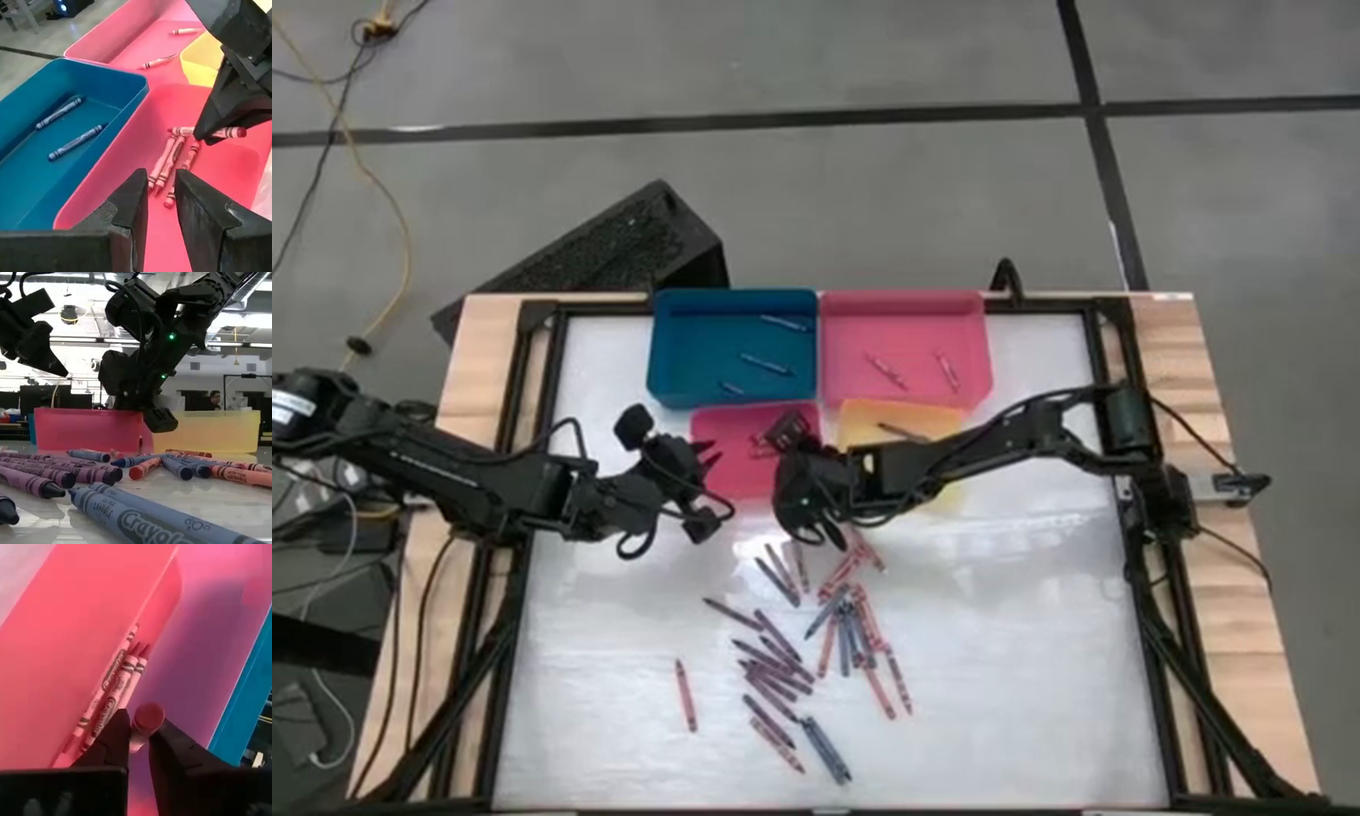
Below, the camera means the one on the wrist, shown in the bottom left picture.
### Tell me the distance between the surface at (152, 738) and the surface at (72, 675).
about 38mm

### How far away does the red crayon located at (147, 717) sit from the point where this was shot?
about 95mm

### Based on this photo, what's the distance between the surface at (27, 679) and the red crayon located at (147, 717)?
about 51mm

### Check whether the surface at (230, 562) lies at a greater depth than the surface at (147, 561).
yes

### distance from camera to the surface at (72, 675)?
about 93mm

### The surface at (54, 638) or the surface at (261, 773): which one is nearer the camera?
the surface at (261, 773)

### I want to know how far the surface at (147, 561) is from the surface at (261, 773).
about 88mm

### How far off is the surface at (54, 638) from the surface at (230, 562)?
about 142mm

